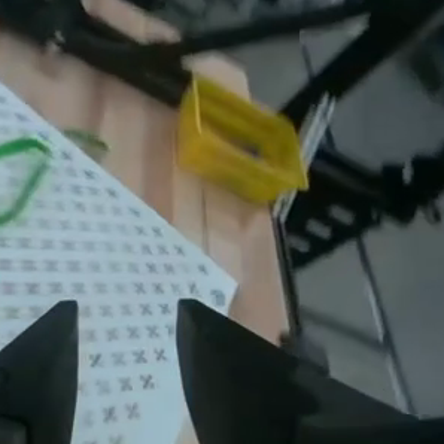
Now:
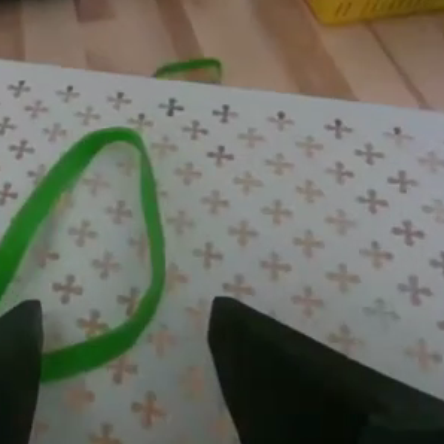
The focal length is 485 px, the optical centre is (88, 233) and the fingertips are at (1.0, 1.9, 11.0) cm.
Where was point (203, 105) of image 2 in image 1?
[82, 165]
